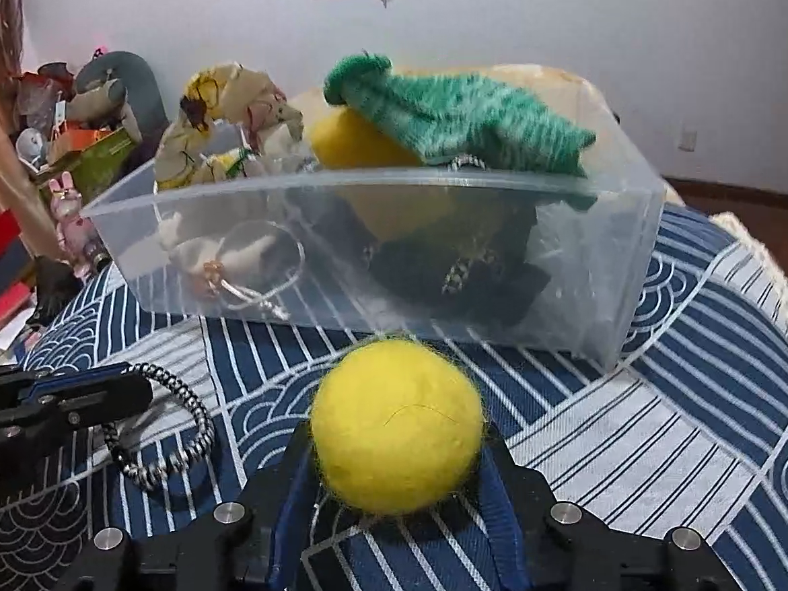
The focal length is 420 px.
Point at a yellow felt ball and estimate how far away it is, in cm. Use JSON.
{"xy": [398, 422], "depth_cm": 9.2}
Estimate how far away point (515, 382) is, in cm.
14.6
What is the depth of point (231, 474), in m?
0.135
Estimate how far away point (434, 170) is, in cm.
11.6
